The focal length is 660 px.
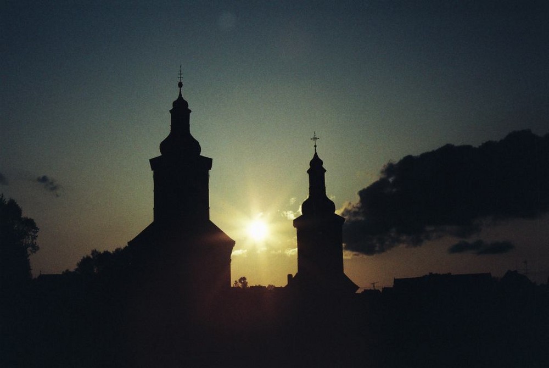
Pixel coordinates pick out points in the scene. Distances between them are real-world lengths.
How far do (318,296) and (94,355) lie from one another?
75.4ft

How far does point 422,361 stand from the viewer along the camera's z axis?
34125 mm

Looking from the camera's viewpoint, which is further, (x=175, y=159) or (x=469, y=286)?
(x=469, y=286)

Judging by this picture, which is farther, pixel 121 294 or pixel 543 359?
pixel 121 294

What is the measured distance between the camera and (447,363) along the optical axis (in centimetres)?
3359

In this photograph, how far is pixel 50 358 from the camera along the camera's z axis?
33312mm

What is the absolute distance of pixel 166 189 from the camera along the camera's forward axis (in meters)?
43.7

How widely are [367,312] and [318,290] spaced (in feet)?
39.1

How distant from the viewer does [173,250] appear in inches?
1676

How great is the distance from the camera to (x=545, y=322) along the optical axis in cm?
4047

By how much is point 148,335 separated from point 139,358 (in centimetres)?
415

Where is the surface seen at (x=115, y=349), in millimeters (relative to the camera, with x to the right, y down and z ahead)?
(-8609, 8966, 35719)

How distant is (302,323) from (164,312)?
8595mm

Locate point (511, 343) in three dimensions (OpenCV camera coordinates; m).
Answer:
(13.53, 9.05, 37.56)

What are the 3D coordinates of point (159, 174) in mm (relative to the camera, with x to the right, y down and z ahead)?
(-7697, -606, 44125)

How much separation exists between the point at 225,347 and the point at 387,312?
11499 mm

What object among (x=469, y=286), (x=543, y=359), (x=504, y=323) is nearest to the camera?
(x=543, y=359)

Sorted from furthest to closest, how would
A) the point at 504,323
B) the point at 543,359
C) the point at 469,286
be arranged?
the point at 469,286
the point at 504,323
the point at 543,359

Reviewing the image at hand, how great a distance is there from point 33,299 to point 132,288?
7652mm

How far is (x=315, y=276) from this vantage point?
53812 mm

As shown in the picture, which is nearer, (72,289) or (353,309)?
(353,309)

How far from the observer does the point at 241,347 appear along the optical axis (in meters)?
35.9

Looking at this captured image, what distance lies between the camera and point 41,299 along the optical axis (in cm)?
4391
